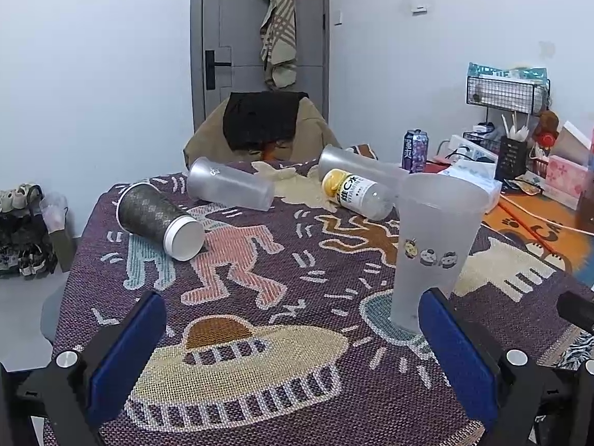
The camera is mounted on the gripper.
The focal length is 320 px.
How far should the jaws open to grab the frosted cup at (212, 181)? -> Approximately 0.071 meters.
Longest side of the frosted cup at (212, 181) — how long? -> Approximately 0.165 meters.
Of the frosted cup at (212, 181) and the woven cloth at (281, 402), which has the smaller depth? -> The woven cloth.
